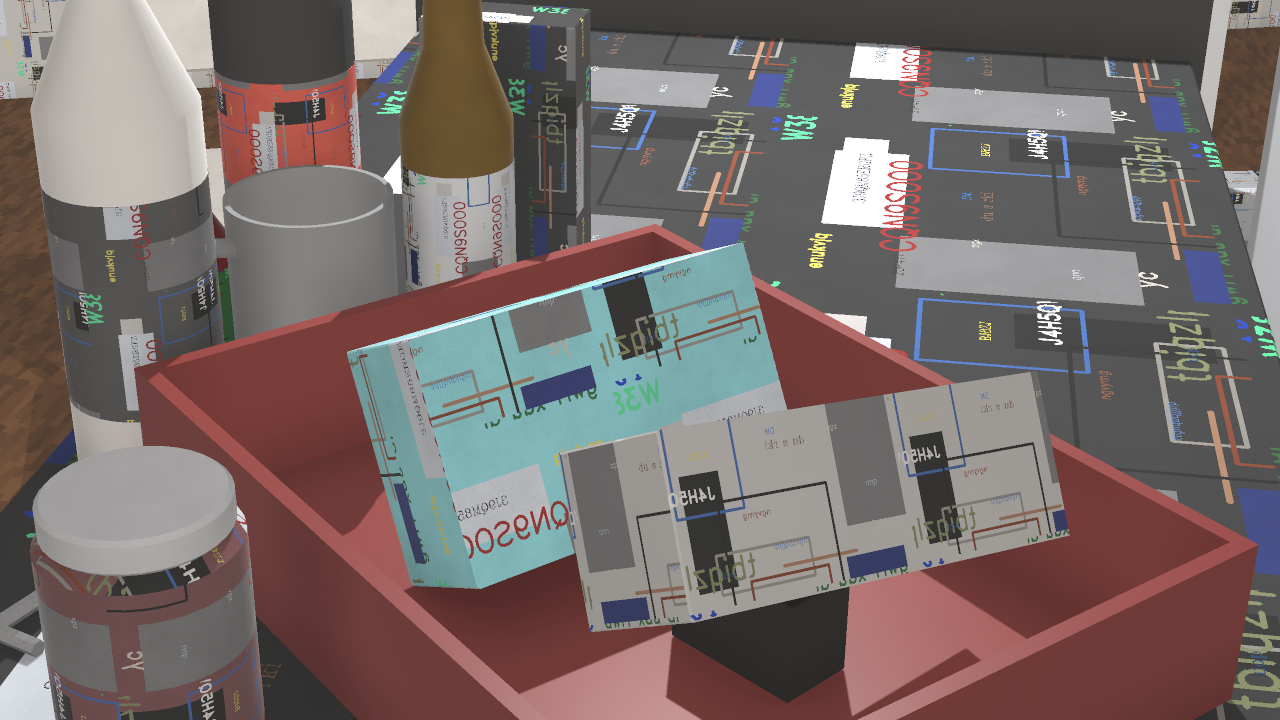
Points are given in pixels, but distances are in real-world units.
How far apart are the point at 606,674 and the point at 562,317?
155mm

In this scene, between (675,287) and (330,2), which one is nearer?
(675,287)

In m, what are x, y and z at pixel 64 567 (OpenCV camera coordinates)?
(-0.208, 0.075, 0.710)

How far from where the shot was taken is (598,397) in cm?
85.8

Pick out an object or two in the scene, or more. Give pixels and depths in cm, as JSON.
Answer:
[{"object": "jar", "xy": [146, 589], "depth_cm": 70.4}]

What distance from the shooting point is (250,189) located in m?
1.036

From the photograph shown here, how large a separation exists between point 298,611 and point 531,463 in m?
0.115

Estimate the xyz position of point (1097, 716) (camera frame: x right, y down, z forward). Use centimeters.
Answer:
(17.5, 13.7, 75.2)

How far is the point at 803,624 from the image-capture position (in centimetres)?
78.7

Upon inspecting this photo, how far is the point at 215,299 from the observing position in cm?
93.8

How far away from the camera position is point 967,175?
1.339 metres

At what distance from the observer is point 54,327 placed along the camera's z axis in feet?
10.228

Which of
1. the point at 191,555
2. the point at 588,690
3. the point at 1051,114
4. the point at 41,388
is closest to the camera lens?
the point at 191,555

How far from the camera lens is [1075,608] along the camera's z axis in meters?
0.861

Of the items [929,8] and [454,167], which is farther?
[929,8]

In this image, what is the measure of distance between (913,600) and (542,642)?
16.6cm

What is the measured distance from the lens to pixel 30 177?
3694 mm

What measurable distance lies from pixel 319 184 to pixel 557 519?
30.1 cm
